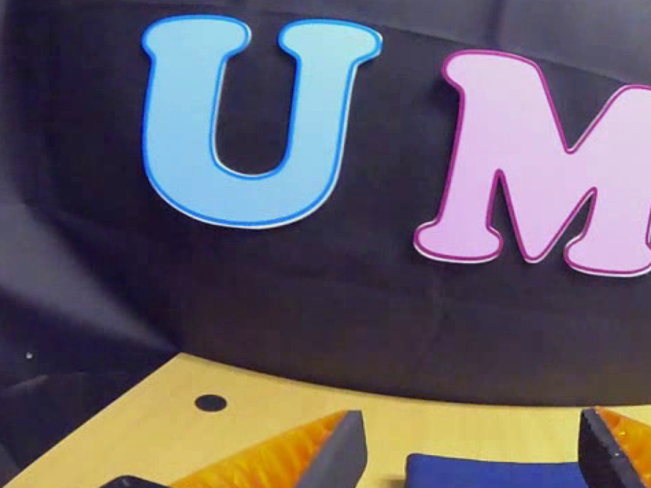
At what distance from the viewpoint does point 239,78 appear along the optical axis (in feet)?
1.80

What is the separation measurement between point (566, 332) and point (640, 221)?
216 millimetres

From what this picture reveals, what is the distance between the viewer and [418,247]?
1.846 ft

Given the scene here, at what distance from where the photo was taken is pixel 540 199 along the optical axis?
0.50 meters

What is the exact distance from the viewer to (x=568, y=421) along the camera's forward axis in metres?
0.55

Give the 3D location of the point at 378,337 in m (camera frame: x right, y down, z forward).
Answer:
(0.072, 0.154, 0.620)

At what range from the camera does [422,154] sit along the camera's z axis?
0.53 metres

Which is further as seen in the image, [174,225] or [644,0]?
[174,225]

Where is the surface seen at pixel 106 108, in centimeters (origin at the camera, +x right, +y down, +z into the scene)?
(-36.5, -22.0, 60.4)

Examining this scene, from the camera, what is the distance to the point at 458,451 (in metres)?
0.49

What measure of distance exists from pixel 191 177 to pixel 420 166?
31.8 centimetres

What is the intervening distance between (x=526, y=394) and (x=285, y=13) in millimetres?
726

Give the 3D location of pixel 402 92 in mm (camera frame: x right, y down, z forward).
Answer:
(87, -213, 509)

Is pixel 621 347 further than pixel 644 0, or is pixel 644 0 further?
pixel 621 347

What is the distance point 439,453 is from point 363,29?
0.61 metres

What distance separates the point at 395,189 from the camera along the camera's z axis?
54.8cm

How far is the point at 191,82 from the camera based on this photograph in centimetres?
56.1

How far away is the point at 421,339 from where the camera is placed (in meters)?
0.61

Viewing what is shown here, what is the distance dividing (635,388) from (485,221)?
0.43 m

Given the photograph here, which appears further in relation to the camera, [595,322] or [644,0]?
[595,322]

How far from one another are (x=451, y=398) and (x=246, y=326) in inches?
13.23
